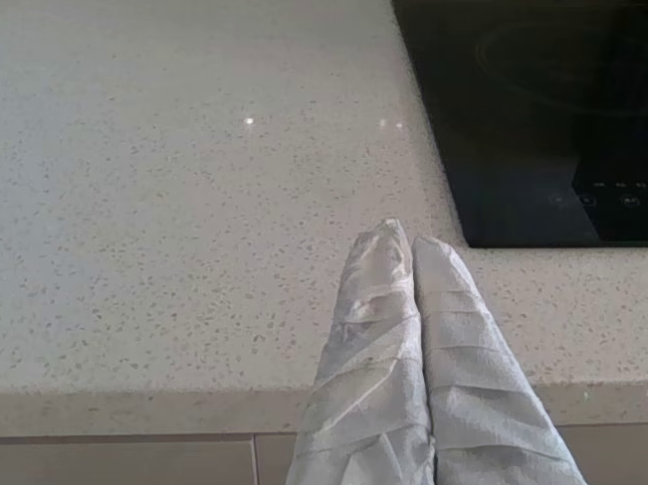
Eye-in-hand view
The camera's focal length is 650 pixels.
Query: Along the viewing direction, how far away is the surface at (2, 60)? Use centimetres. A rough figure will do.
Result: 59 centimetres
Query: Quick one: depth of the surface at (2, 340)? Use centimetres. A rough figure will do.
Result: 35 centimetres
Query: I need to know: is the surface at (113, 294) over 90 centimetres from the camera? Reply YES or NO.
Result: NO
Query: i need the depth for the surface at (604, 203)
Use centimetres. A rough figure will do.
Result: 44 centimetres
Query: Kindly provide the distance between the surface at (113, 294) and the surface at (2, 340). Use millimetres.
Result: 62 millimetres
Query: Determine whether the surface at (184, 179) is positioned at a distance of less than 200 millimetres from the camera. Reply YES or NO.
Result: NO
